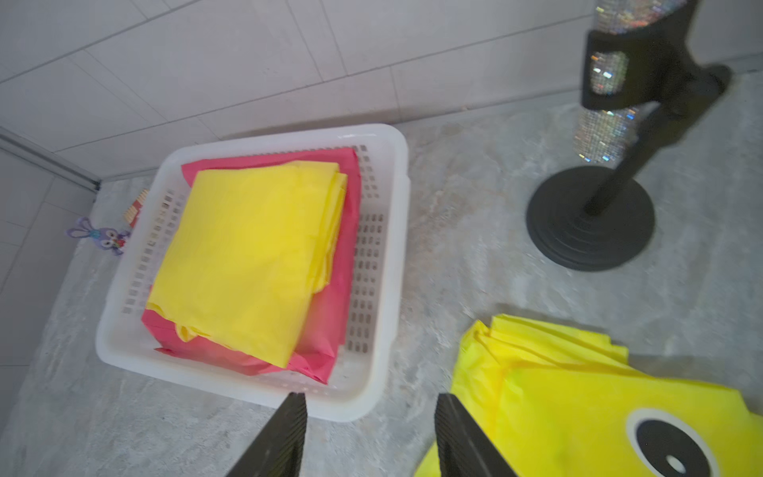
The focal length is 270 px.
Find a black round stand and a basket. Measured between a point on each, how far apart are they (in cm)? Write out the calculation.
Black round stand: pixel (589, 242), depth ~ 28.0 cm
Basket: pixel (343, 400), depth ~ 21.8 cm
Gap in the image plane ~ 27.9 cm
Depth gap = 28.0 - 21.8 = 6.2 cm
Distance = sqrt(gap in the image plane**2 + depth gap**2) = sqrt(27.9**2 + 6.2**2) = 28.6 cm
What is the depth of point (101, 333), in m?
0.326
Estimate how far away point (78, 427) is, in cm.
43.1
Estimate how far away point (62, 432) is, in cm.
43.7
